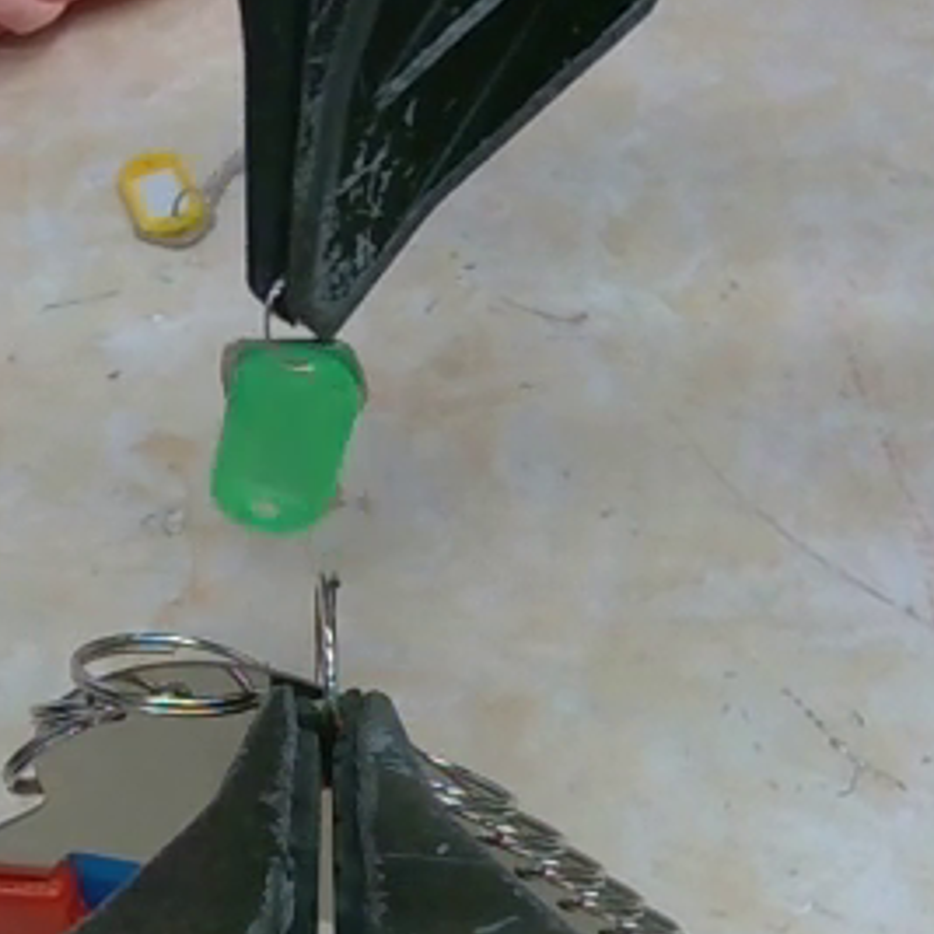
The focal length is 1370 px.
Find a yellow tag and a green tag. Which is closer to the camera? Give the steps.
Yellow tag: pixel (162, 194), depth ≈ 44.7 cm
Green tag: pixel (285, 432), depth ≈ 22.0 cm
Depths: 22.0 < 44.7
Answer: green tag
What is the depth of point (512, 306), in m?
0.390
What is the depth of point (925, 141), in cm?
41.0
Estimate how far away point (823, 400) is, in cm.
34.9
